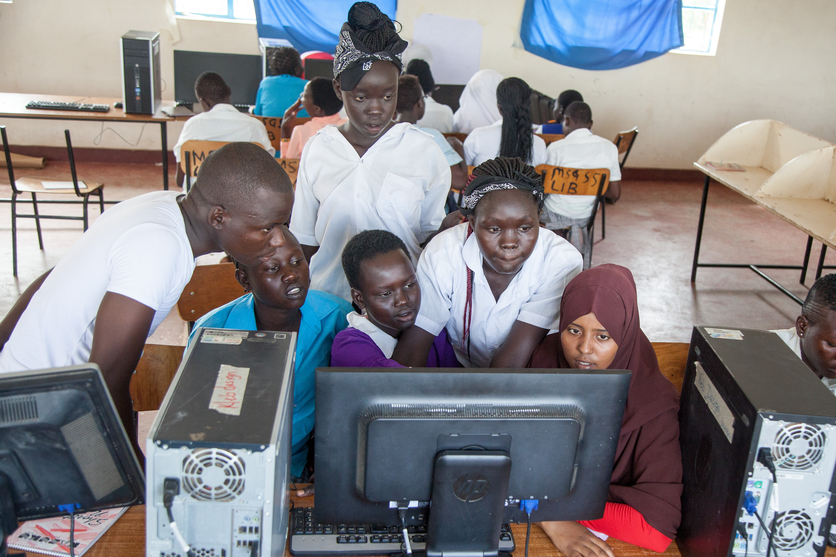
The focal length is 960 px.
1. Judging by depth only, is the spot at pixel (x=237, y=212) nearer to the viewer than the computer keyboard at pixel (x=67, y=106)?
yes
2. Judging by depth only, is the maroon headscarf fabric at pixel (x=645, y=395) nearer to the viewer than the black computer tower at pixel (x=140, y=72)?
yes
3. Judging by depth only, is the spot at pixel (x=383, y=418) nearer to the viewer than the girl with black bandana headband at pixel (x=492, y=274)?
yes
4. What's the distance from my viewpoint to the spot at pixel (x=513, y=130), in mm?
4038 millimetres
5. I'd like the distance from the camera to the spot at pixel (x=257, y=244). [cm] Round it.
213 centimetres
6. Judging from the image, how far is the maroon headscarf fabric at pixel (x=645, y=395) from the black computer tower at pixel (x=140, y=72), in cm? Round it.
339 centimetres
